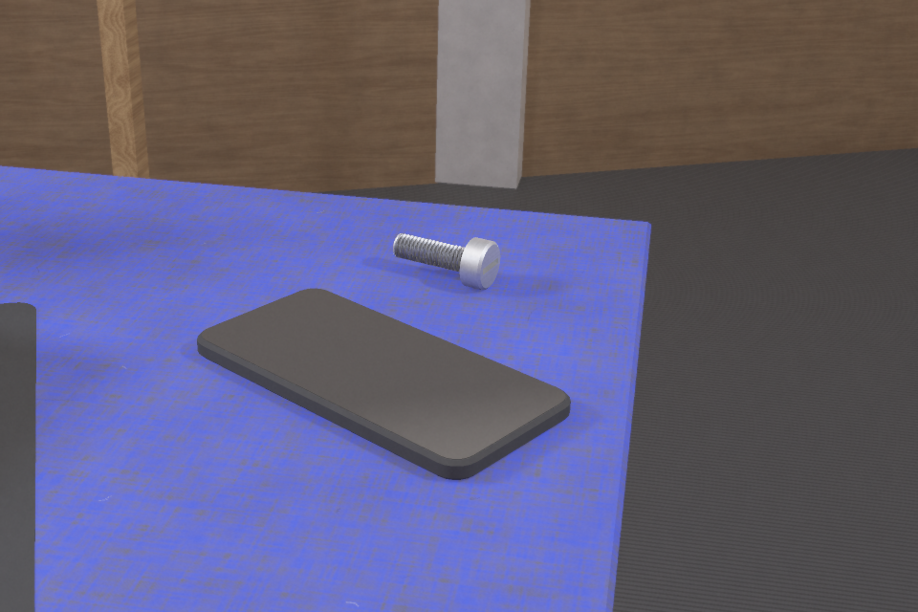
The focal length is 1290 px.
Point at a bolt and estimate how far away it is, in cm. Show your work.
Location: (464, 261)
Endpoints: (393, 243), (498, 268)
Span in pixels = √((498 − 393)² + (268 − 243)²) = 108 px
True span ≈ 5.1 cm
Depth = focal length × true span ÷ span in pixels = 1290 × 5.1 ÷ 108 = 60.9 cm
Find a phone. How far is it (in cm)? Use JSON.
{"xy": [387, 381], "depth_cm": 49.1}
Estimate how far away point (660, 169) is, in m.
3.408
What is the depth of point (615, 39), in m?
3.239
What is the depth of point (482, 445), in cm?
45.1
